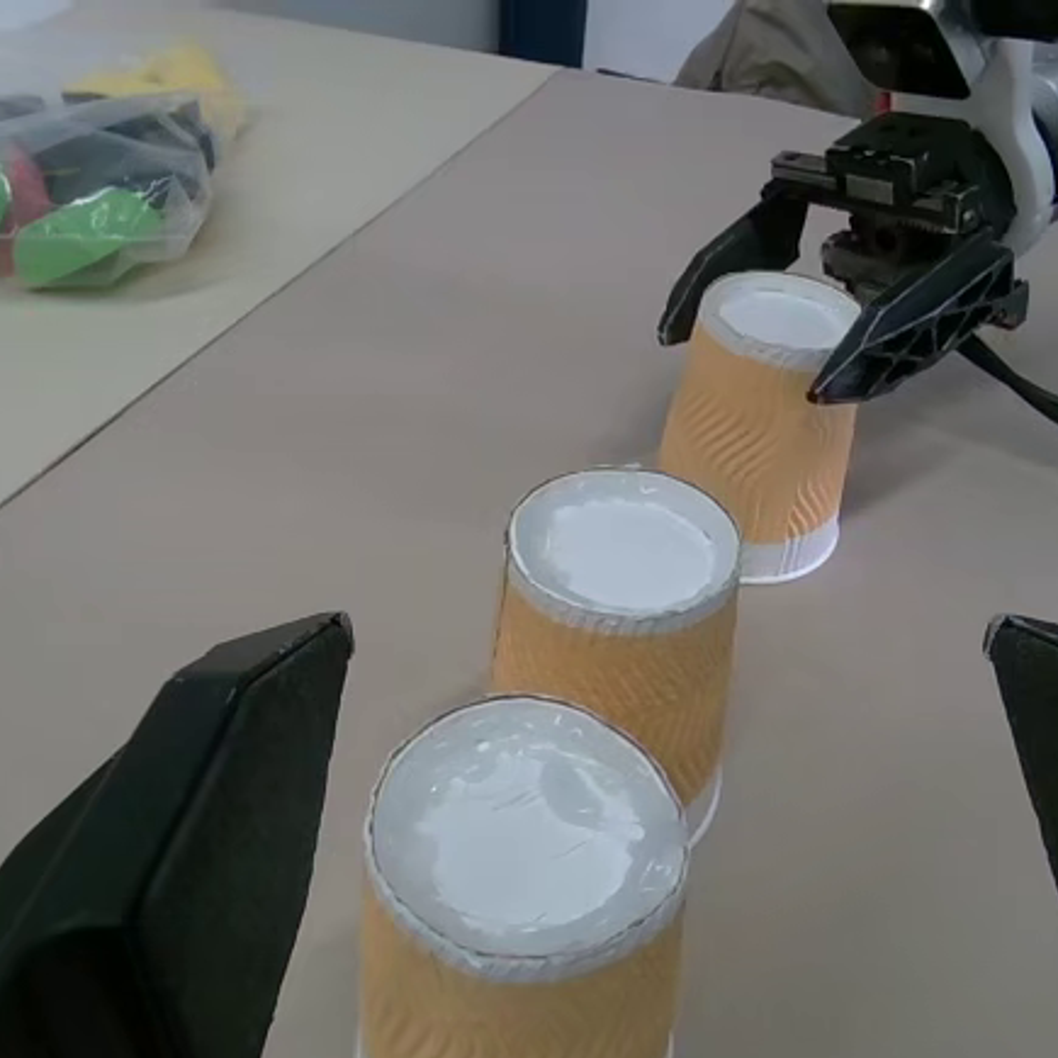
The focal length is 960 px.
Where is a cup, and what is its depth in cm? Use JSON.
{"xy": [526, 828], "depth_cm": 14.8}
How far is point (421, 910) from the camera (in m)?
0.138
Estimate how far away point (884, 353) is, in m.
0.273
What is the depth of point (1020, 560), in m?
0.338
